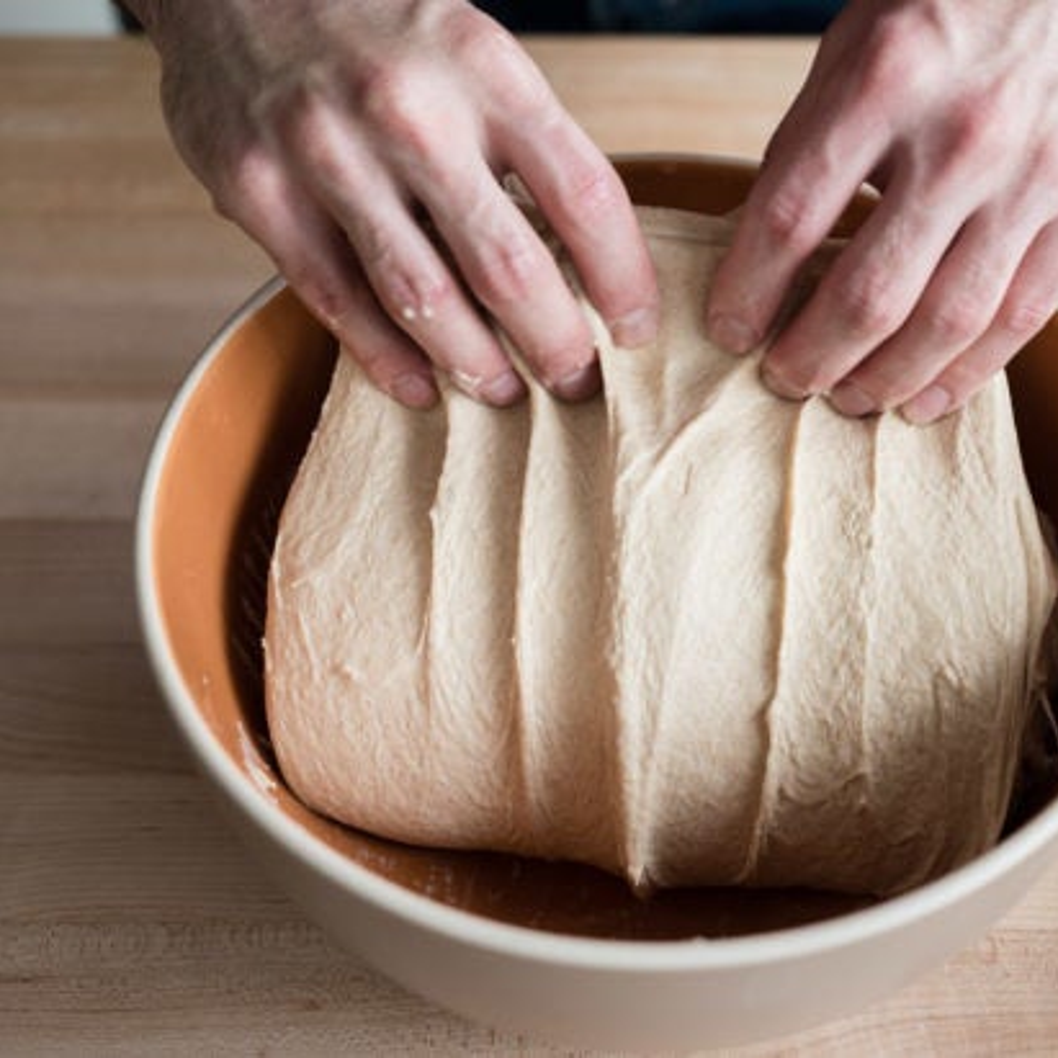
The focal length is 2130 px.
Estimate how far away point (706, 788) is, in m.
0.567
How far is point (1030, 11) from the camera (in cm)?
57.2
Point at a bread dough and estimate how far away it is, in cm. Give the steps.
Position in the image: (660, 621)
Edges: (274, 598), (1038, 637)
Apparent size = √((1038 − 274)² + (637 − 598)²) = 765 px
Physical size ≈ 20.5 cm
Depth = focal length × physical size ÷ apparent size = 2130 × 20.5 ÷ 765 = 57.1 cm
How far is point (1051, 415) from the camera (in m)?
0.630
